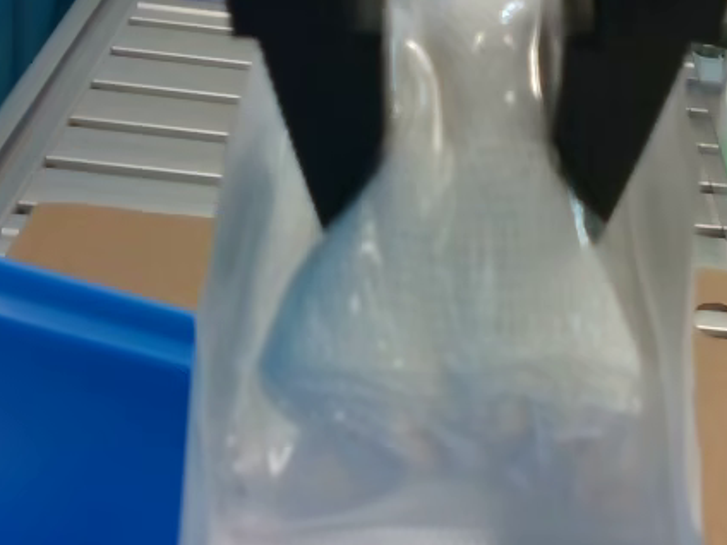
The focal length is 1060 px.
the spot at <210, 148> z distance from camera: 56 centimetres
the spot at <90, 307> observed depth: 24 centimetres
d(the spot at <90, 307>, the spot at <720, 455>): 27 centimetres
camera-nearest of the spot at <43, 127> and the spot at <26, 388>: the spot at <26, 388>
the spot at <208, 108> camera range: 59 centimetres
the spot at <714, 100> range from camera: 60 centimetres
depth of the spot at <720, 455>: 41 centimetres
